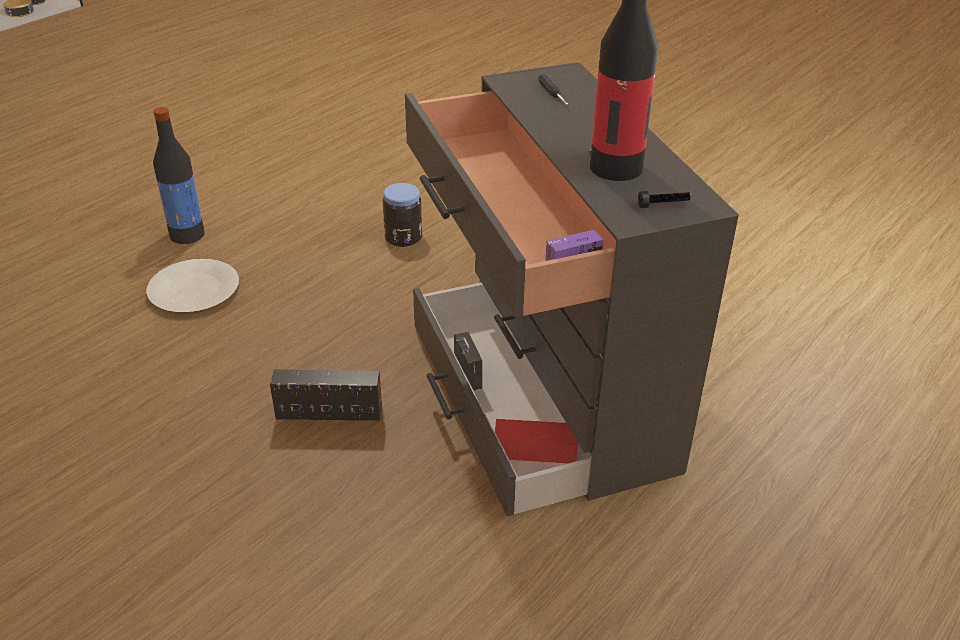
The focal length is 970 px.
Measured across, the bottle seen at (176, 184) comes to 8 centimetres.
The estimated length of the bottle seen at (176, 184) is 31 centimetres.
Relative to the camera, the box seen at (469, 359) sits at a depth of 172 centimetres.
